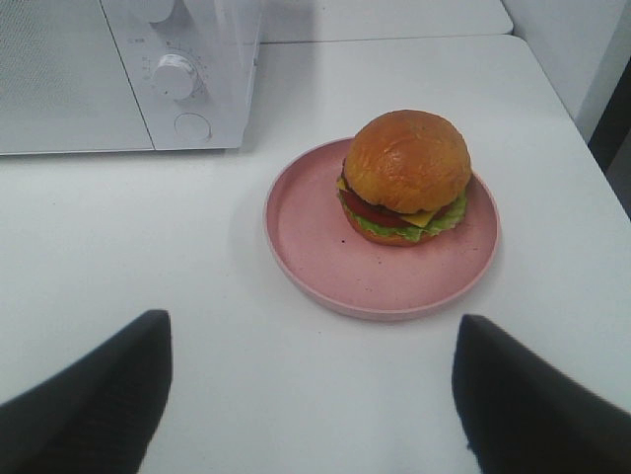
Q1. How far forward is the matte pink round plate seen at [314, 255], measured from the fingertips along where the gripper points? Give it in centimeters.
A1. 29.8 cm

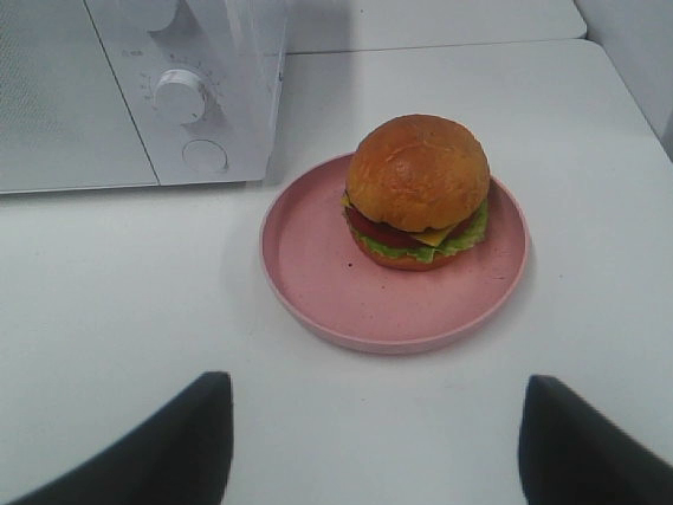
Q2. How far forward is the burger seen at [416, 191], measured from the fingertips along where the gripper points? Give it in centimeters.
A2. 28.0 cm

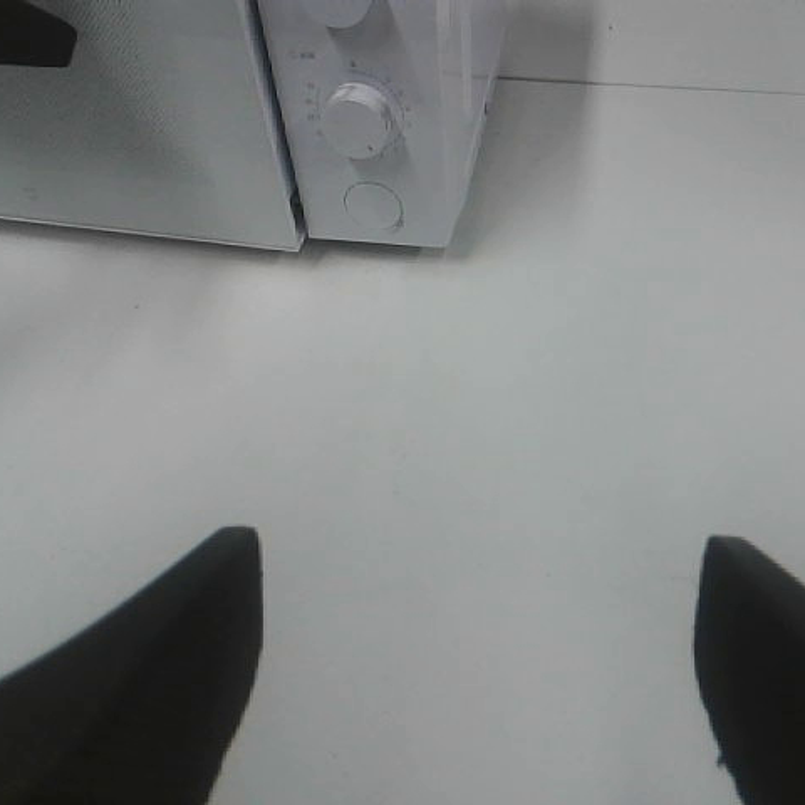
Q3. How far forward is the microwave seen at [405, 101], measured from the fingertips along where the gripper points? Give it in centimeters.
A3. 36.0 cm

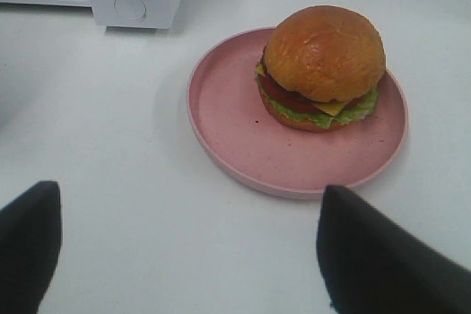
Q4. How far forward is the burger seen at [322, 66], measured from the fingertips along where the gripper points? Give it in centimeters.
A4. 25.9 cm

